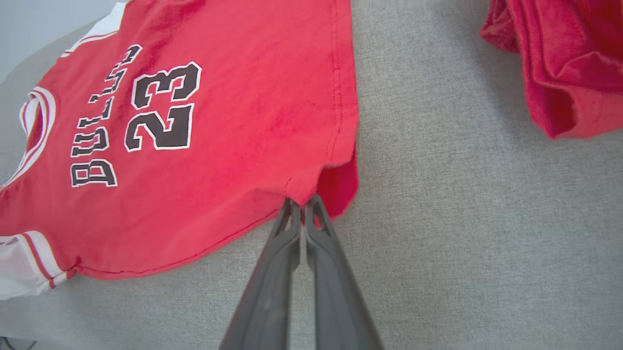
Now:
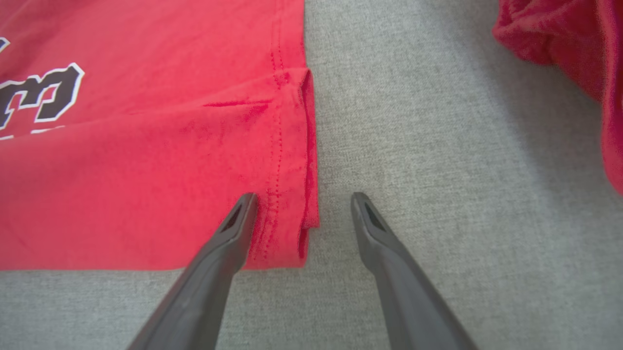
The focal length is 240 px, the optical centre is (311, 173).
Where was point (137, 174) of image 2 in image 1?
[251, 130]
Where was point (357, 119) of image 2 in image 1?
[388, 93]
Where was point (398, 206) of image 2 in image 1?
[413, 144]
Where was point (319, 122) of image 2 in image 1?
[363, 96]
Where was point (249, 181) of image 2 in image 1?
[321, 131]
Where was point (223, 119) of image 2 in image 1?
[303, 95]
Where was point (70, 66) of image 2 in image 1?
[190, 64]
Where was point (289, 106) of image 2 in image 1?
[345, 86]
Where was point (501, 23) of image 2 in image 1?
[485, 26]
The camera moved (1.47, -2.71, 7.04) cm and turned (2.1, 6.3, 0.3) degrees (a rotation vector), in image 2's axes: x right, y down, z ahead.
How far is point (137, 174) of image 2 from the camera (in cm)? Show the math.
In image 1: (251, 130)
Lens distortion: small
Without the rotation = (251, 130) rotated by (-2.1, -6.3, -0.3) degrees = (222, 138)
Disparity in x = 222 - 137 = 85 px
Pixels from centre = 222 - 311 = -89 px
Depth = (focal length * move right - pixels from centre * move ahead) / disparity = (240 * 1.47 - (-89) * 7.04) / 85 = (352.8 - (-626.56)) / 85 = 979.36 / 85 = 11.5 cm
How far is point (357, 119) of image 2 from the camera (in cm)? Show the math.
In image 1: (388, 93)
Lens distortion: small
Without the rotation = (388, 93) rotated by (-2.1, -6.3, -0.3) degrees = (359, 104)
Disparity in y = 104 - 119 = -15 px
Pixels from centre = 104 - 173 = -69 px
Depth = (focal length * move down - pixels from centre * move ahead) / disparity = (240 * (-2.71) - (-69) * 7.04) / (-15) = (-650.4 - (-485.76)) / (-15) = -164.64 / (-15) = 11.0 cm
